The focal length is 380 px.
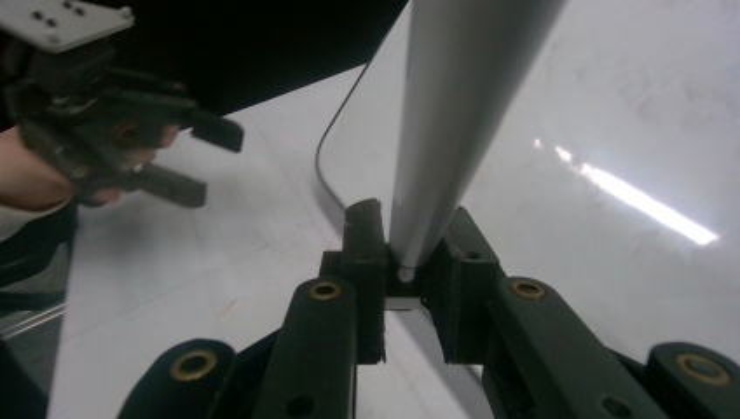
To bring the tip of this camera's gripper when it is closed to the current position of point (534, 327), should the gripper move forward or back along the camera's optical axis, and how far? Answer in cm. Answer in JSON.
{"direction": "back", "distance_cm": 5.1}

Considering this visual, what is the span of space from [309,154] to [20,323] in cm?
151.4

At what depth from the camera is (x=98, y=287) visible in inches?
11.81

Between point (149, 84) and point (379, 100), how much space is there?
173 millimetres

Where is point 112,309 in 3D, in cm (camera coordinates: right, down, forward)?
(-19.2, 7.5, 28.2)

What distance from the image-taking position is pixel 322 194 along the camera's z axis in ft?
1.113

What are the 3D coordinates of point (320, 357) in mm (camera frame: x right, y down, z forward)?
(-7, 22, 55)

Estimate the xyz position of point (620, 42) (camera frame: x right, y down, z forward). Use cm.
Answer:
(11.4, -7.5, 17.1)

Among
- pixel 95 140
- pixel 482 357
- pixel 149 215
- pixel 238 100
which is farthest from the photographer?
pixel 238 100

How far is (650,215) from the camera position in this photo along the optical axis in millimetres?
146

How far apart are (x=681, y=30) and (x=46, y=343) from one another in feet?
5.464

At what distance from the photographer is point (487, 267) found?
0.075m

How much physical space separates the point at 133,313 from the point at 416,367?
0.209 metres

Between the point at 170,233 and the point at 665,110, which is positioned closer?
the point at 665,110

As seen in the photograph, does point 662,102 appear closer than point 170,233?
Yes

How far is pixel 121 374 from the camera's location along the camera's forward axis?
24.3 centimetres

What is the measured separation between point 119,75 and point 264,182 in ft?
0.466

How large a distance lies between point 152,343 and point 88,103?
166mm

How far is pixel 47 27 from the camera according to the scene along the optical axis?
216mm

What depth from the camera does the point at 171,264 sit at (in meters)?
0.307

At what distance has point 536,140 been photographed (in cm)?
18.6

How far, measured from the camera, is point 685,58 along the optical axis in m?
0.151

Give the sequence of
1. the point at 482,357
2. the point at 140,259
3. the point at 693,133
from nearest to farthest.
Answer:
the point at 482,357
the point at 693,133
the point at 140,259

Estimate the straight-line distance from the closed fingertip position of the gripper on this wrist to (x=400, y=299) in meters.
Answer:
0.023

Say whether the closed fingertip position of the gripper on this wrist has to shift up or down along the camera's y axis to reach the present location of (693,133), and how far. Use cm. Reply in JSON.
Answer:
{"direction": "up", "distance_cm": 3.5}

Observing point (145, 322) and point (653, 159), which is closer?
point (653, 159)

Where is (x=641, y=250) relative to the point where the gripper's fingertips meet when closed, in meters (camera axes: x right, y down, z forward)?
(0.096, 0.009, 0.032)
